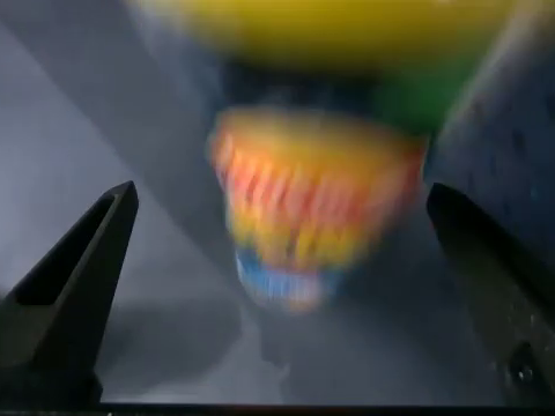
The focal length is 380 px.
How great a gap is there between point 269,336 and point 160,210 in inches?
4.19

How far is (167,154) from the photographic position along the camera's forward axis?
0.264m

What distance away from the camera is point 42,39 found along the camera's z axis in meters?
0.309

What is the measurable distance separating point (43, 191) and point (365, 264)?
0.220 meters

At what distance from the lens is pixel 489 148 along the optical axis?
0.232m

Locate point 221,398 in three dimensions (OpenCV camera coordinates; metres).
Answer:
(-0.030, 0.102, 0.201)

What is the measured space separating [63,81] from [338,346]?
0.925 feet

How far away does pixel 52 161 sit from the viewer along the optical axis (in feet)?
0.852

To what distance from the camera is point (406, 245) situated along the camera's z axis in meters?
0.240

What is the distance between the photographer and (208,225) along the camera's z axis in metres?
0.241

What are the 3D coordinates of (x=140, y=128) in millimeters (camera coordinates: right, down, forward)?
(-101, -58, 273)

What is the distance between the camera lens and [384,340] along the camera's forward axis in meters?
0.217

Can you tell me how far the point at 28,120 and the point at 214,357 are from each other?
0.224 m

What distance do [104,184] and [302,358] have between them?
0.171 meters

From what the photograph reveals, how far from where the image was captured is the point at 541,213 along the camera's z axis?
0.230 meters

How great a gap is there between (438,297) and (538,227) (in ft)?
0.243

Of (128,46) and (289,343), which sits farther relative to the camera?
(128,46)

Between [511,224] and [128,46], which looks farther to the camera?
[128,46]

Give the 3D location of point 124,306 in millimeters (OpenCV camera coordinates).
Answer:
(-91, 59, 219)

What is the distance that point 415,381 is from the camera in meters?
0.210

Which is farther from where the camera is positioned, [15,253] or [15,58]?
[15,58]
